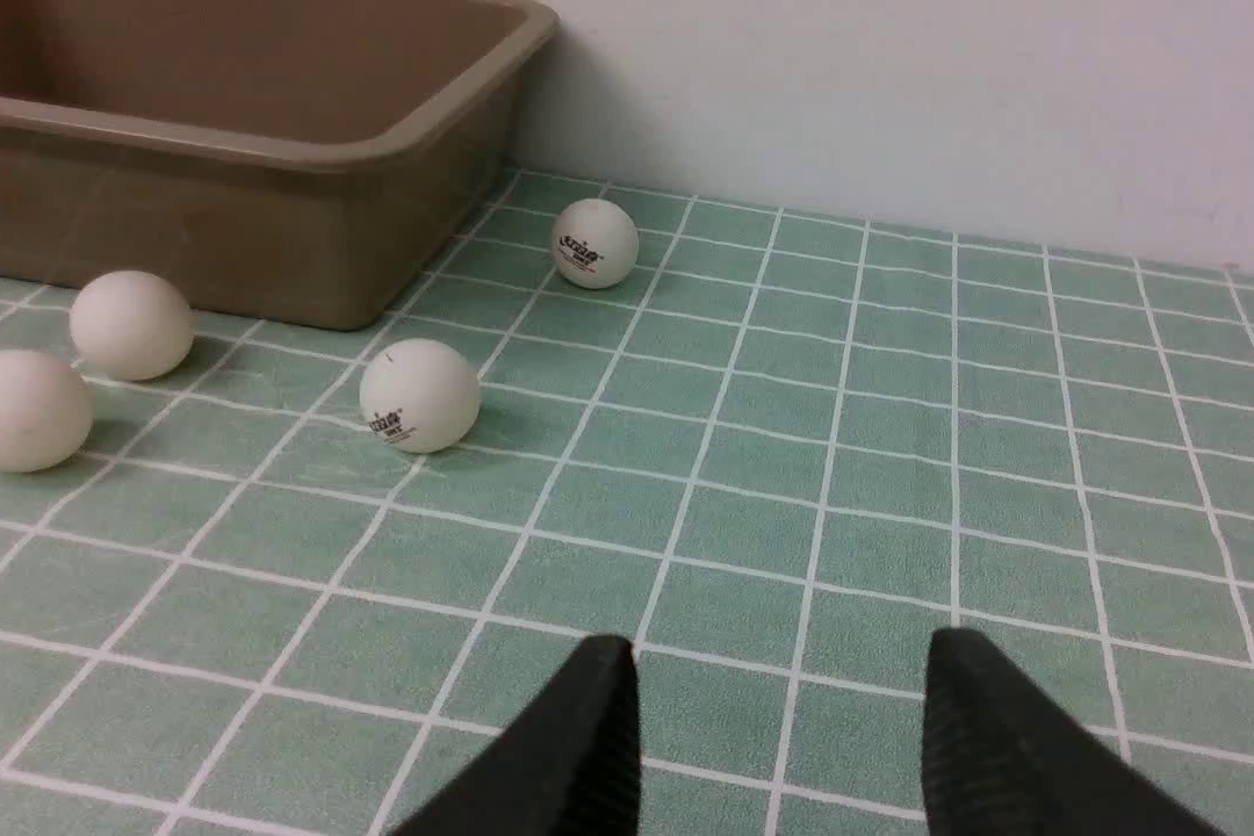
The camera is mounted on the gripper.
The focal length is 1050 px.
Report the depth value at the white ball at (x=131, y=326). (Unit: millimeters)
376 millimeters.
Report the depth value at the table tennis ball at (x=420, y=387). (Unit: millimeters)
356 millimeters.
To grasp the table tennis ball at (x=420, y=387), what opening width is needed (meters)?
0.040 meters.
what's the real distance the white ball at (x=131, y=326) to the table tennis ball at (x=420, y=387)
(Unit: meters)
0.112 meters.
